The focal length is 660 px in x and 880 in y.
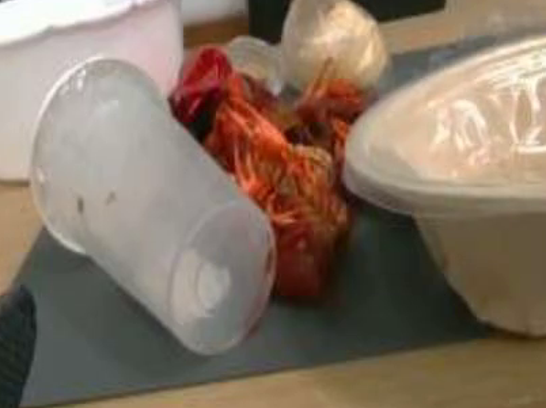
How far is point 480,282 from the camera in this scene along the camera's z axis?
0.848 ft

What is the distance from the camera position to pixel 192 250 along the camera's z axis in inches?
10.71

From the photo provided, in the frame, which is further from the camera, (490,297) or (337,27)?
(337,27)

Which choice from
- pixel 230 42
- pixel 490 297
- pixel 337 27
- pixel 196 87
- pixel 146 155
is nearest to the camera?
pixel 490 297

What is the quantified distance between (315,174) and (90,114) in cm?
12.0

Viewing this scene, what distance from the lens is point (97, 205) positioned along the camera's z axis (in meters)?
0.306

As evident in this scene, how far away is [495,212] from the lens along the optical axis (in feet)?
0.704

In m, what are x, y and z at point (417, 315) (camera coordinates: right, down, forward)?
(0.065, 0.038, 0.296)

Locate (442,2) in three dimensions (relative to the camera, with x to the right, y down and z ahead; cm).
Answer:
(19.4, -17.3, 76.7)

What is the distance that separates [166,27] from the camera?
0.520 metres

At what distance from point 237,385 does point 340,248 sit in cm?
9.3

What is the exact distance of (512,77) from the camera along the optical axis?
32.7cm

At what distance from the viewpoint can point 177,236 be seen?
0.273 metres

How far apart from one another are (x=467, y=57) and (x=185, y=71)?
24.7 centimetres

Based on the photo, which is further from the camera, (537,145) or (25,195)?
(25,195)

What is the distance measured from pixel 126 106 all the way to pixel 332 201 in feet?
0.360

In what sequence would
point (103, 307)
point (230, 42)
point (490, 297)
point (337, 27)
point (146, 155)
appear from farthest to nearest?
point (230, 42) > point (337, 27) > point (103, 307) > point (146, 155) > point (490, 297)

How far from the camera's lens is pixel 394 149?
285 millimetres

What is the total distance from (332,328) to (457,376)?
59mm

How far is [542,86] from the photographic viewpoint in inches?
12.83

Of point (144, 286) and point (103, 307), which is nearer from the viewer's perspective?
point (144, 286)

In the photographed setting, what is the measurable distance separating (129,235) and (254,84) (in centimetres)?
20.8

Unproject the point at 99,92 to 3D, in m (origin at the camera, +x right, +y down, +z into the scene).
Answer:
(-0.089, -0.043, 0.341)
